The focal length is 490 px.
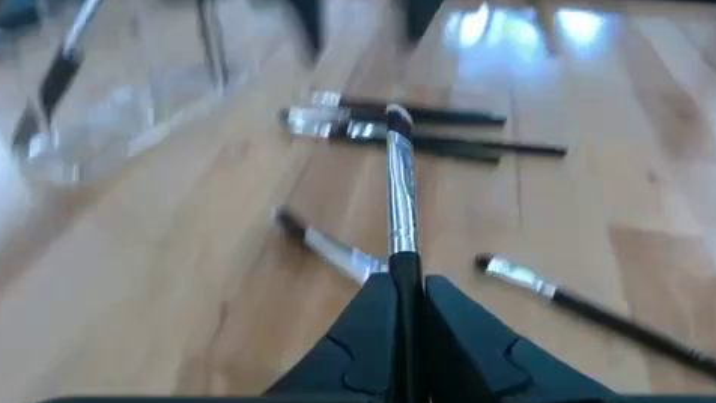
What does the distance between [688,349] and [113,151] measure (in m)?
0.308

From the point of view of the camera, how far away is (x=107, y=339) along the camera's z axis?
18.8 cm

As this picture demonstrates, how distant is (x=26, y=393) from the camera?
6.69 inches

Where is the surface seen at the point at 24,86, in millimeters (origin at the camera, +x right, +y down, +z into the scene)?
(-246, -85, 363)

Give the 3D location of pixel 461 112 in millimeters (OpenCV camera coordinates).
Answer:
(70, -61, 333)

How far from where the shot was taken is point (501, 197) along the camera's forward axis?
263 mm

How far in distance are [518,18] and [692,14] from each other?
0.666 feet

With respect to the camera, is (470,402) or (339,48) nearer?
(470,402)

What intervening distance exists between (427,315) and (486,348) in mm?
20

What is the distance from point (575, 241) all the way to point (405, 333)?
0.176m

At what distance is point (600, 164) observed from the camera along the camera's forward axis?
289mm

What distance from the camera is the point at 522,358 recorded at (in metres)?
0.067

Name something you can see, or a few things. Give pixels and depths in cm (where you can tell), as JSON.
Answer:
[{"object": "ferrule", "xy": [402, 241], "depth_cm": 10.5}, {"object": "slim makeup brush", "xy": [402, 197]}]

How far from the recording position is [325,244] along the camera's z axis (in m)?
0.229

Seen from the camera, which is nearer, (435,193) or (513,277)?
(513,277)

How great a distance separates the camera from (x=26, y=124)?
29.9cm

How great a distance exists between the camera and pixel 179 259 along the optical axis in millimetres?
223

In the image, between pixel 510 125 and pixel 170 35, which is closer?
pixel 510 125
